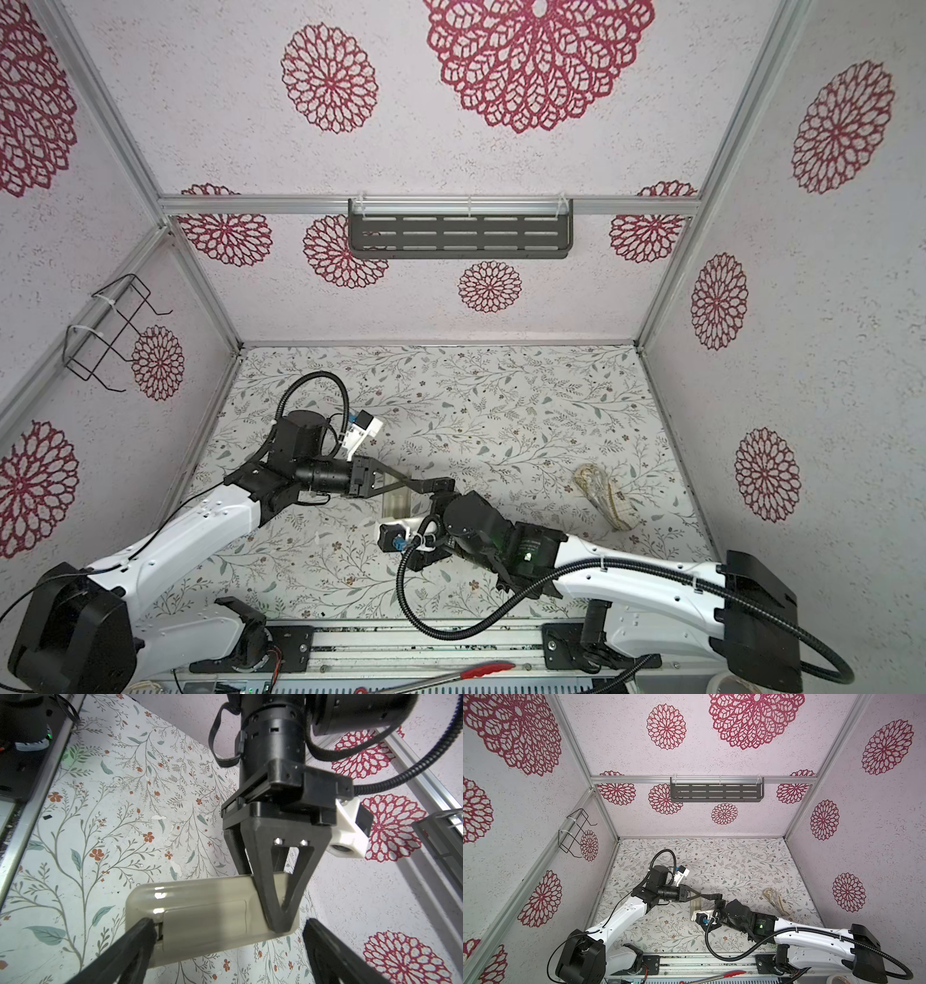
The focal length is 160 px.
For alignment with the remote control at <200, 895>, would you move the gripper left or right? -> left
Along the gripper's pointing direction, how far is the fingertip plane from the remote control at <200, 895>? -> roughly 0.019 m
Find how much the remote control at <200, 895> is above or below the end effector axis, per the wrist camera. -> up: 0.005 m
